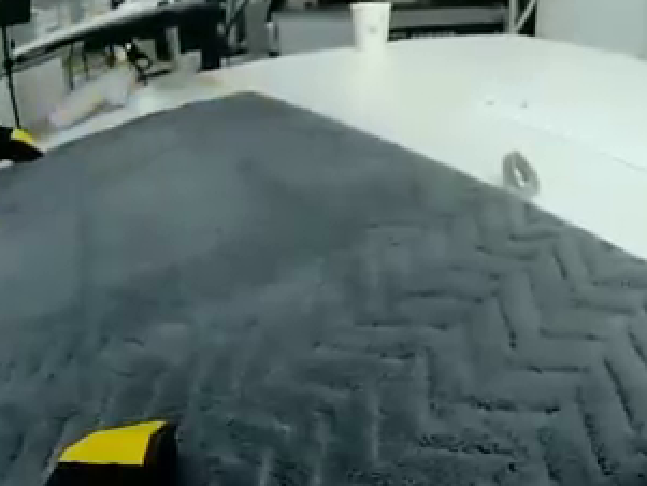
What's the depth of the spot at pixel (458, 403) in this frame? Roughly 12.2cm
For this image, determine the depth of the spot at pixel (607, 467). Roughly 9.2cm
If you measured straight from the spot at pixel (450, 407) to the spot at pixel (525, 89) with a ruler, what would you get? Roughly 43.4cm
